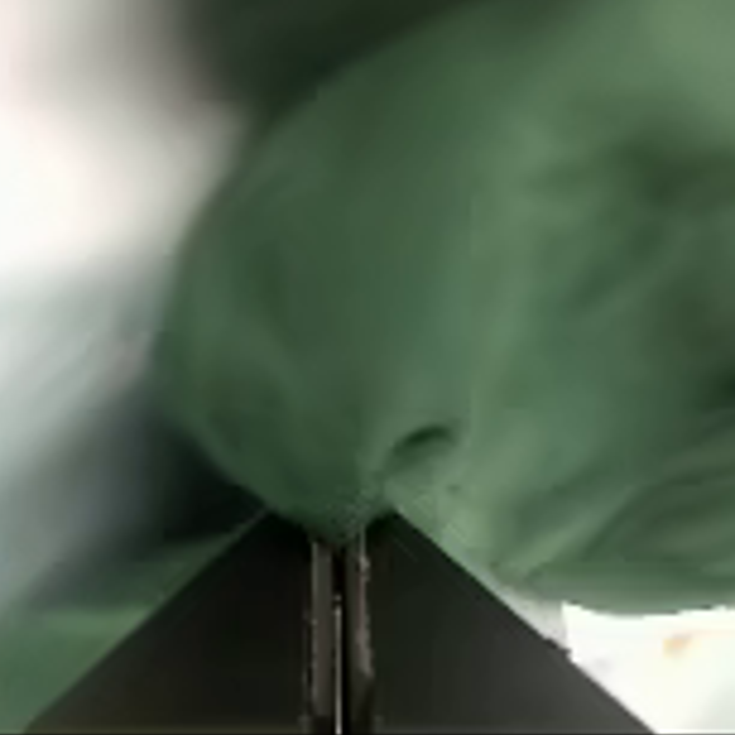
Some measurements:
Query: For this image, determine the depth of the surface at (703, 708).
[a] 35.4 in
[b] 54.4 in
[c] 23.0 in
Result: c
Query: Give the 3D distance separating the surface at (26, 180) and the surface at (64, 281).
[a] 1.0 in
[b] 3.2 in
[c] 1.8 in
[d] 0.6 in
Result: a
Query: I need to know which of the surface at (84, 295) and the surface at (21, 2) is farther from the camera.
[a] the surface at (21, 2)
[b] the surface at (84, 295)
Result: b
Query: Tell me the distance between the surface at (21, 2) and the surface at (703, 708).
[a] 19.3 in
[b] 13.4 in
[c] 9.3 in
Result: a
